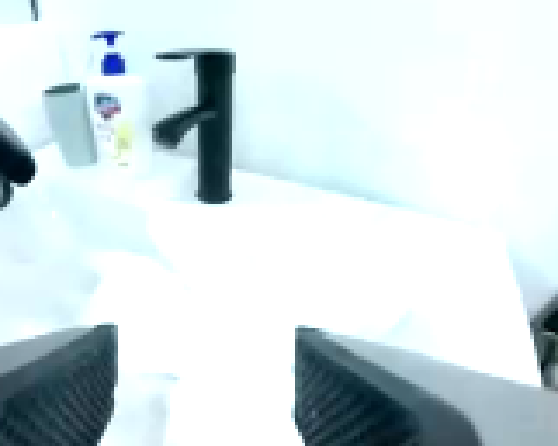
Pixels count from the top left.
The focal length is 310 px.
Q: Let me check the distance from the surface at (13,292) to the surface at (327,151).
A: 386 mm
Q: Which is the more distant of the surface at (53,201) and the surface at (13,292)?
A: The surface at (53,201)
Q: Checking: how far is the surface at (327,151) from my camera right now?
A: 397 mm
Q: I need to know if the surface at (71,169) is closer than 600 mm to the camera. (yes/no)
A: Yes
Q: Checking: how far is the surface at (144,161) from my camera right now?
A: 391 mm
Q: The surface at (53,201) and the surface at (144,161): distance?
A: 138 mm
